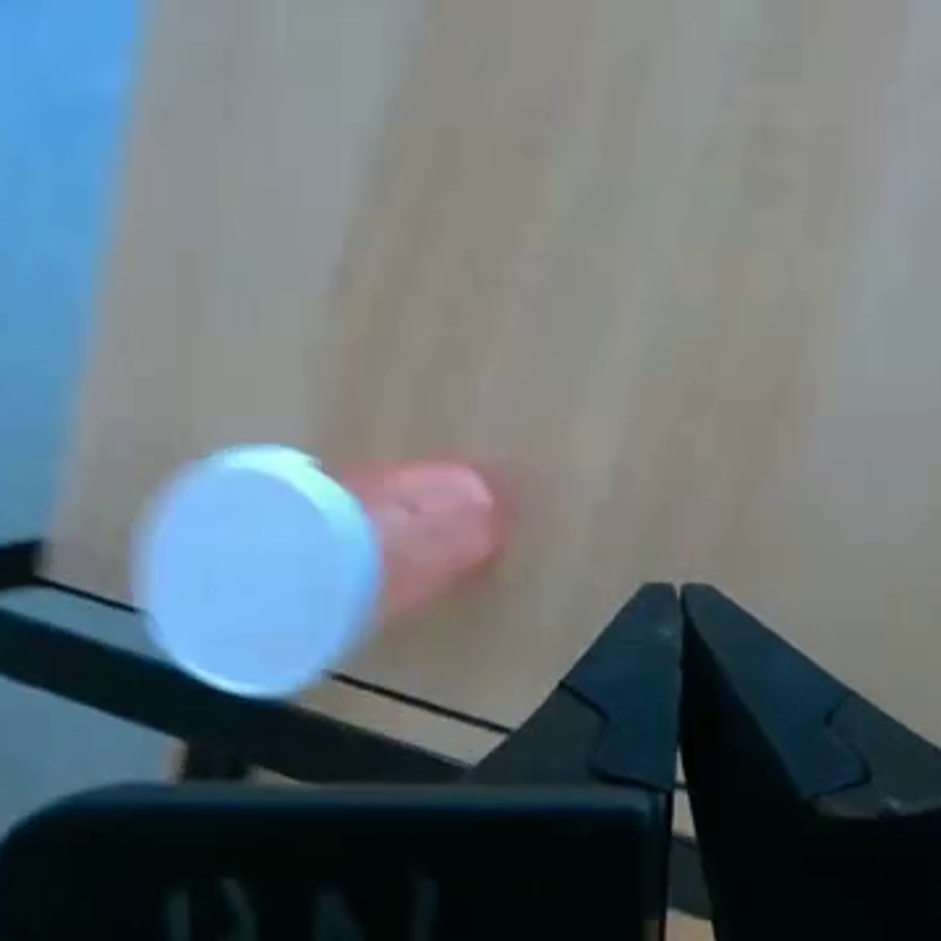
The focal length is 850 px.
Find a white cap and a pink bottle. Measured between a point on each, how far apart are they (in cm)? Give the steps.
White cap: at (260, 565), depth ≈ 9.3 cm
Pink bottle: at (422, 518), depth ≈ 13.2 cm
Offset in the image plane ≈ 1.0 cm
Depth offset = 13.2 − 9.3 = 3.9 cm
Total distance = √(offset in the image plane² + depth offset²) = √(1.0² + 3.9²) = 4.0 cm
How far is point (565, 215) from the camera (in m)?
0.143
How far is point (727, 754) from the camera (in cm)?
7.9
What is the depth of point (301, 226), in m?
0.151
